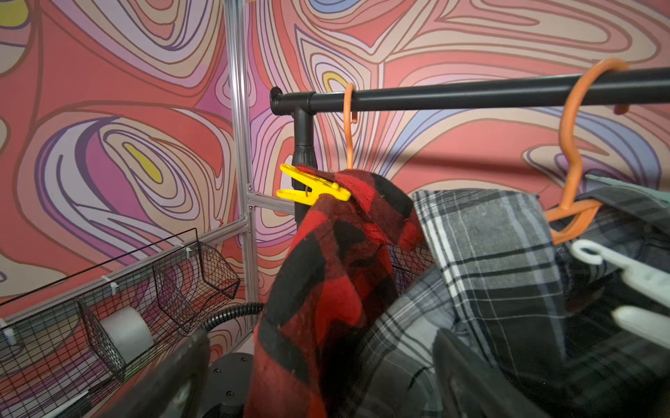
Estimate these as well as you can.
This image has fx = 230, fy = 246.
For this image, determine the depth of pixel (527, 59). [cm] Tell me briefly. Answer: The camera sees pixel (527, 59) at a depth of 41 centimeters.
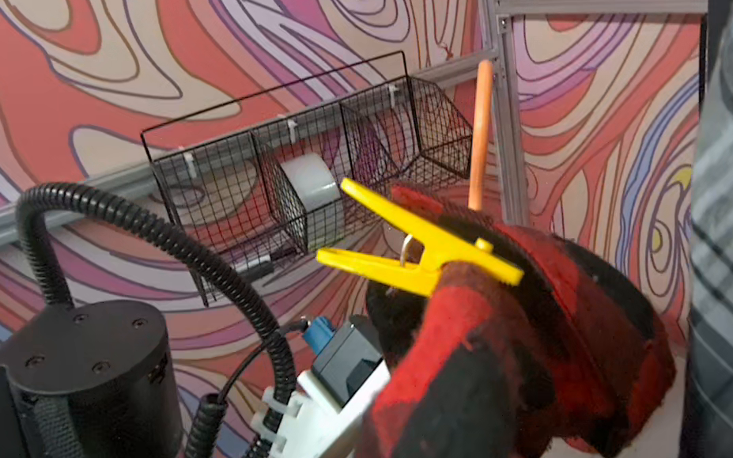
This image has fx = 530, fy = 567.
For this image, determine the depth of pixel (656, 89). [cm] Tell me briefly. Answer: The camera sees pixel (656, 89) at a depth of 65 centimeters.
